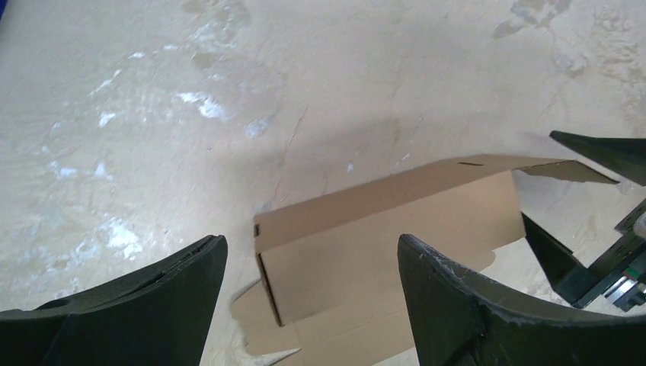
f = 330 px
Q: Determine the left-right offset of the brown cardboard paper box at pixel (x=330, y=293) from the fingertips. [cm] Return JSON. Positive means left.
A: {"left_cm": -1.0}
